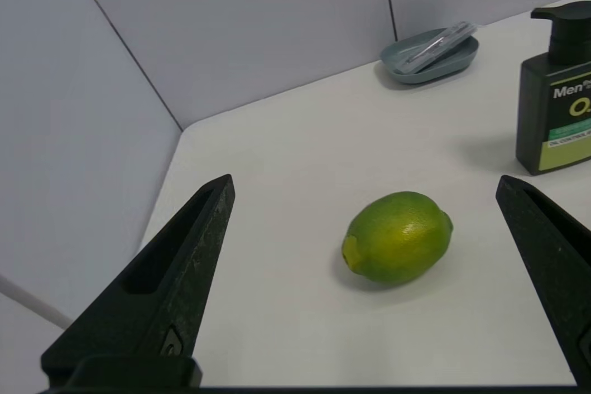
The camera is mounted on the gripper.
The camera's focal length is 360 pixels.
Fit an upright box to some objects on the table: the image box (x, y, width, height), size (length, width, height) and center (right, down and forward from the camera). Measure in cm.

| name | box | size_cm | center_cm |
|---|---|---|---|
| green lime | [342, 191, 111, 93] | [8.0, 4.6, 6.3] | [7.9, 4.0, 26.8] |

